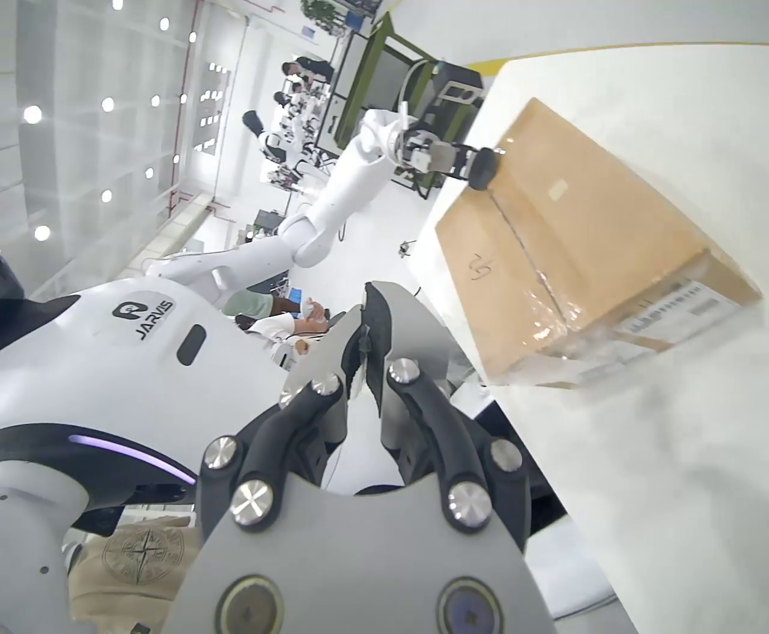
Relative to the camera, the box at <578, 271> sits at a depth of 27 cm.
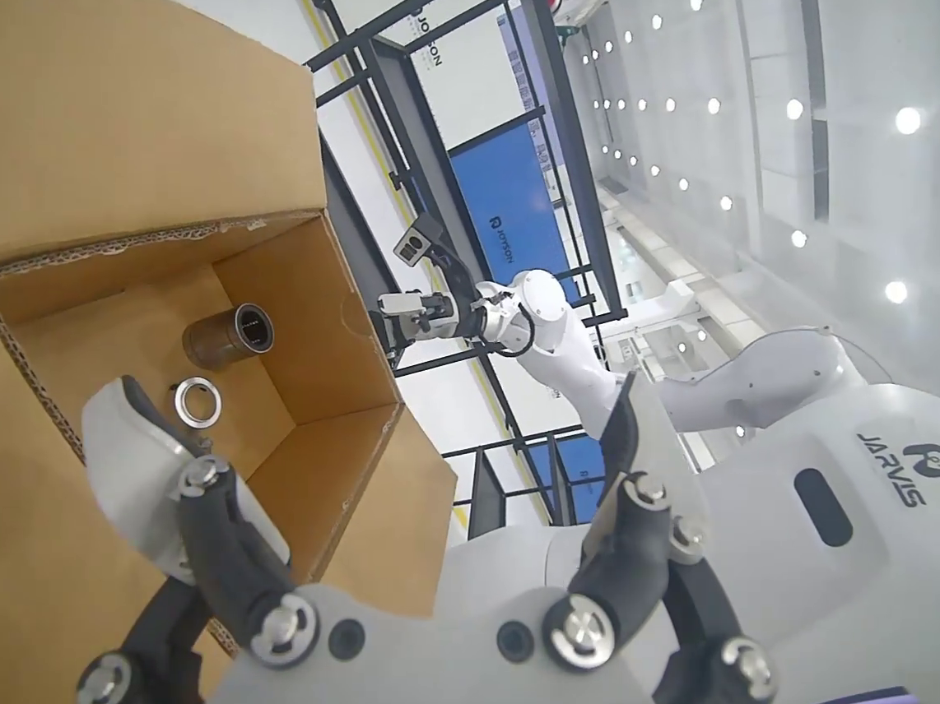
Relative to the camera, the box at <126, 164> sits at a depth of 19 cm.
